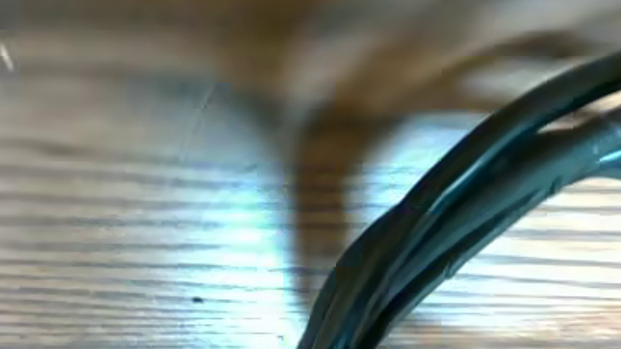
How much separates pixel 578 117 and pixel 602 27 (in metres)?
0.014

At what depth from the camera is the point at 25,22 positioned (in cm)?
7.6

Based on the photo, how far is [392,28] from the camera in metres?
0.076

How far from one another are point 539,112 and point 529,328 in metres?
0.060

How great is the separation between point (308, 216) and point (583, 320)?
0.069m

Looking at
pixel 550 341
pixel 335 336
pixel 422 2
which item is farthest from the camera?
pixel 550 341

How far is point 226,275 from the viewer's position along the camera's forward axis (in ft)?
0.351

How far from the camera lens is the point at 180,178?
3.64 inches

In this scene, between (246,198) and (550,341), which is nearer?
(246,198)

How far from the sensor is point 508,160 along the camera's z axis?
83mm

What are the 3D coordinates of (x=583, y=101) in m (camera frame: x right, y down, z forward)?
(0.041, -0.011, 0.079)

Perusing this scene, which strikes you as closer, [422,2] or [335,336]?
[422,2]

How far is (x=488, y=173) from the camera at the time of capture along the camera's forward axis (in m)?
0.084

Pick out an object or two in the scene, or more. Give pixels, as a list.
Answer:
- cables [518,168]

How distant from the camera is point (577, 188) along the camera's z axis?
0.304 ft

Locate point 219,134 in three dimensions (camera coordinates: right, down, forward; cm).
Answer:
(-1.4, -0.6, 8.7)

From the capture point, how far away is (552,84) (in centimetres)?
8.0

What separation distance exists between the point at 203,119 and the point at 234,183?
0.013 meters
